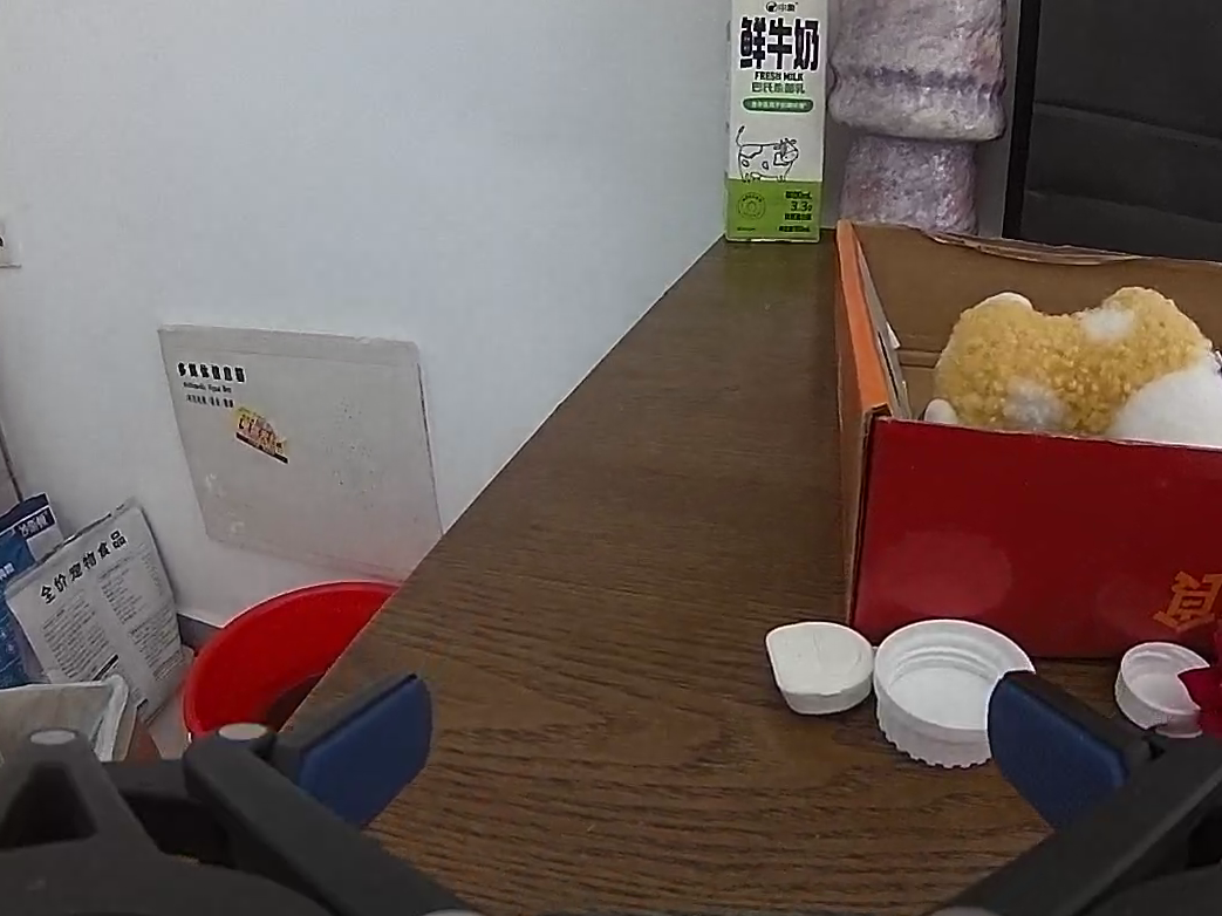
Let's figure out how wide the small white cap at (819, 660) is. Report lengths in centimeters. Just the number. 2.6
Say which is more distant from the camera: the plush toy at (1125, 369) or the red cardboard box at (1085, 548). plush toy
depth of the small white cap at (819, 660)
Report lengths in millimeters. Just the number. 219
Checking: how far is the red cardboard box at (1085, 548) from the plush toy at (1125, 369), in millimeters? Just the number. 90
